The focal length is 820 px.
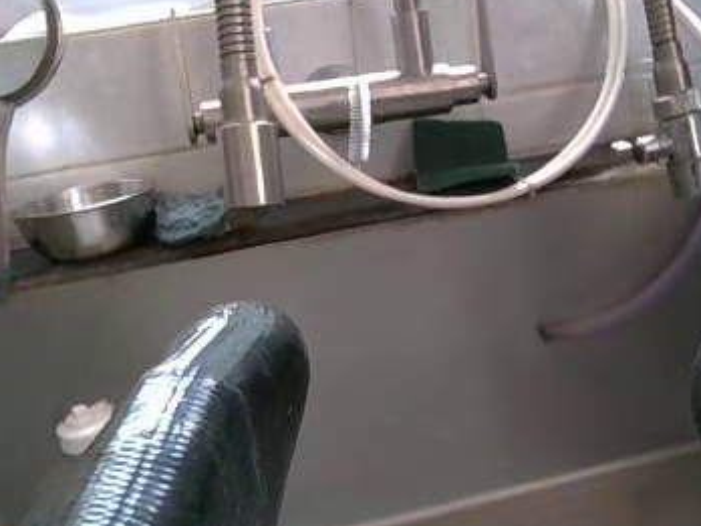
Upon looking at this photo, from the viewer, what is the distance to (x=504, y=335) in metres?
0.533

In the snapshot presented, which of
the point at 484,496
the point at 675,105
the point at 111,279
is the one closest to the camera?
the point at 675,105

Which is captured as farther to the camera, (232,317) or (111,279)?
(111,279)

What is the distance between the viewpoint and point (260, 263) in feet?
1.649

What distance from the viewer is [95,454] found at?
6.8 cm

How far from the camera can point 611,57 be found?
0.524 m

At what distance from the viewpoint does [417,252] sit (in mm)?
511

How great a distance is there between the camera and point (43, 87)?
49.4 cm

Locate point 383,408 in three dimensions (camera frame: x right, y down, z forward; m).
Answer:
(0.023, 0.097, 0.540)

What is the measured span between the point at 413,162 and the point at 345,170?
76 mm

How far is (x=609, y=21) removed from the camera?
0.522 m

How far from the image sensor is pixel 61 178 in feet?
1.742

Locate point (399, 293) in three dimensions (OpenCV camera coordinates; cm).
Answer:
(3.3, 1.9, 51.8)

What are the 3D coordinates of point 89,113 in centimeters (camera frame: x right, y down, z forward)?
(-15.9, -9.2, 52.9)

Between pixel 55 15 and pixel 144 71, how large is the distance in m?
0.059

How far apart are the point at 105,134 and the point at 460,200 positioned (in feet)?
0.747

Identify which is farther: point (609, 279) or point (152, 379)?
point (609, 279)

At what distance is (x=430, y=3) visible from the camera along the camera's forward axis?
504 millimetres

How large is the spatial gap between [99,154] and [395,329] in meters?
0.217

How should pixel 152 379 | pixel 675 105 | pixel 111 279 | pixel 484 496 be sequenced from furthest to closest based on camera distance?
pixel 484 496 → pixel 111 279 → pixel 675 105 → pixel 152 379

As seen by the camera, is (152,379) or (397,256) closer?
(152,379)

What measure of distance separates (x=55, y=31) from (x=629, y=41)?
353mm

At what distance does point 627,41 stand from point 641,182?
95 millimetres
